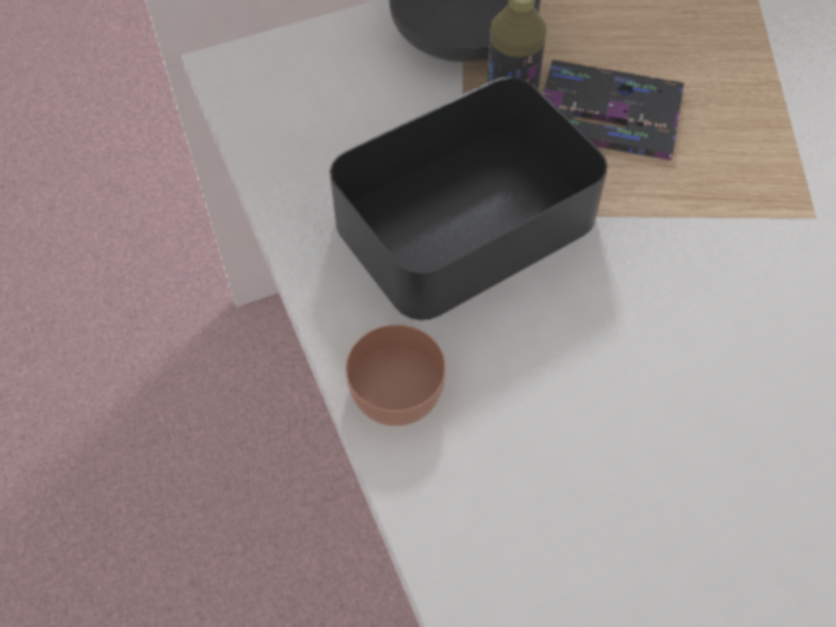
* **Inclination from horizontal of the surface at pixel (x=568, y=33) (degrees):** 0
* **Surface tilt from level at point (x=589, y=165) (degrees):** 90
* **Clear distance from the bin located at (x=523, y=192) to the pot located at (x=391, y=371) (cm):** 3.4
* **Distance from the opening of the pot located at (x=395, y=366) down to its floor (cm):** 3.6
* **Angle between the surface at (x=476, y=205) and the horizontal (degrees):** 0
